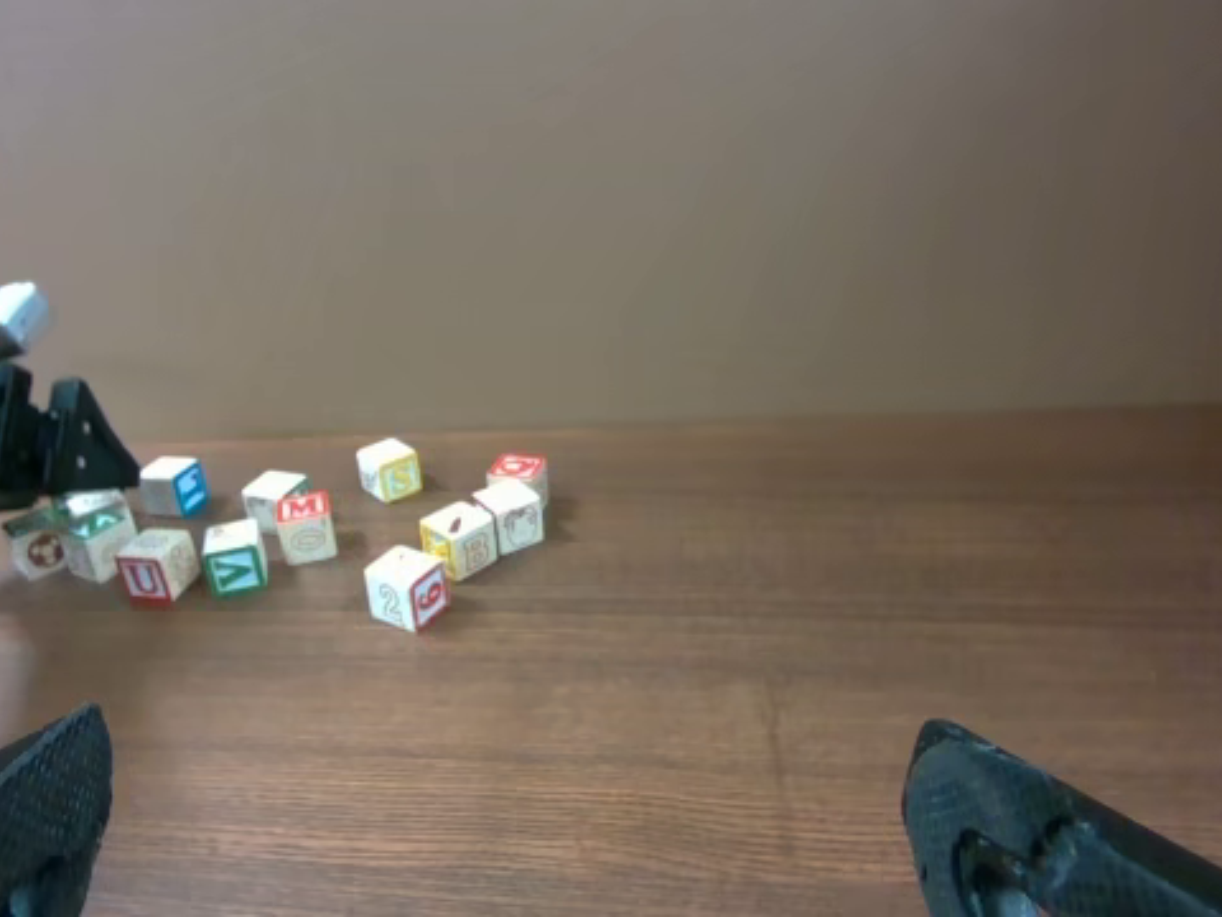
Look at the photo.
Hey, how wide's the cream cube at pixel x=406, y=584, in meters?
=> About 0.046m.
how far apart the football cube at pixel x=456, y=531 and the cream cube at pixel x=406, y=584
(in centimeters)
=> Around 5.0cm, point to point.
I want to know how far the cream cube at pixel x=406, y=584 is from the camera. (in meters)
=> I'd estimate 0.411m.
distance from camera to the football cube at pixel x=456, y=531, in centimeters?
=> 44.9cm, roughly.
